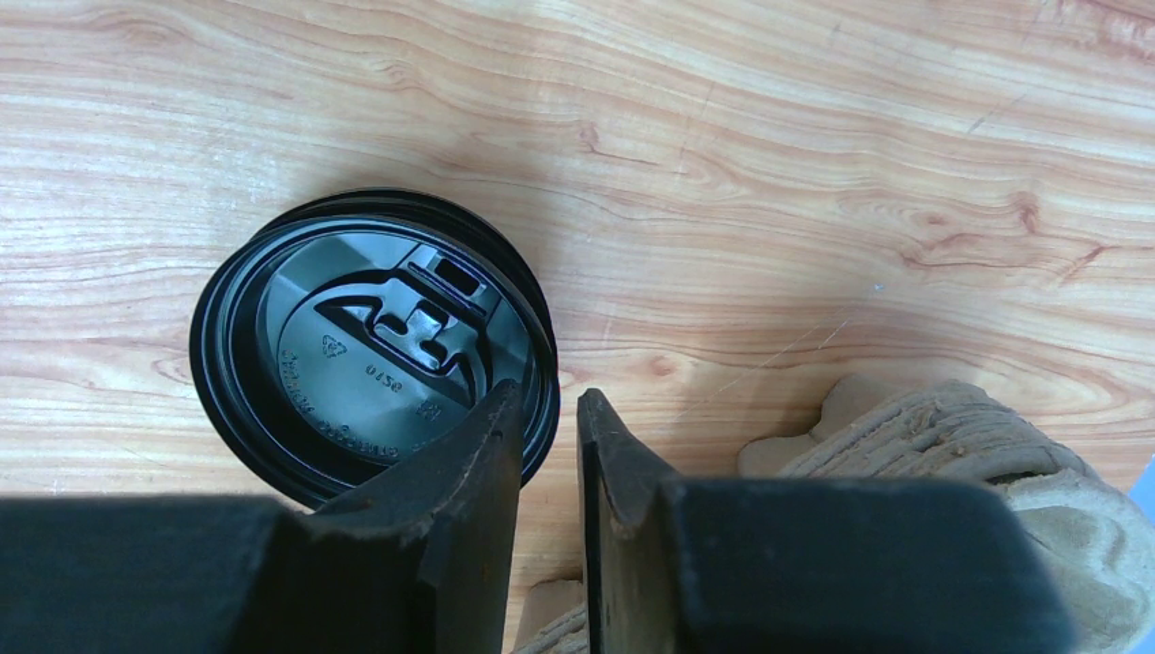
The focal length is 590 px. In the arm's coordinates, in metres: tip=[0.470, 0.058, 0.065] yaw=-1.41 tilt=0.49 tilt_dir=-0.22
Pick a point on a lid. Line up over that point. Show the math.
Lid: at (371, 316)
Spot straight below the gripper: (542, 373)
Gap right in the picture ≈ -0.044 m
Gap up in the picture ≈ 0.018 m
Picture right, in the arm's axes = (cos(yaw), sin(yaw)) = (cos(-1.41), sin(-1.41)) = (0.160, -0.987)
Picture up, in the arm's axes = (-sin(yaw), cos(yaw)) = (0.987, 0.160)
Move = gap right * picture right + gap up * picture up = -0.044 * (0.160, -0.987) + 0.018 * (0.987, 0.160) = (0.011, 0.046) m
New position = tip + move = (0.470, 0.058) + (0.011, 0.046) = (0.481, 0.104) m
Distance to move = sqrt(0.011^2 + 0.046^2) = 0.047 m
Lined up already (within 0.02 m)? 0.047 >= 0.02, so no
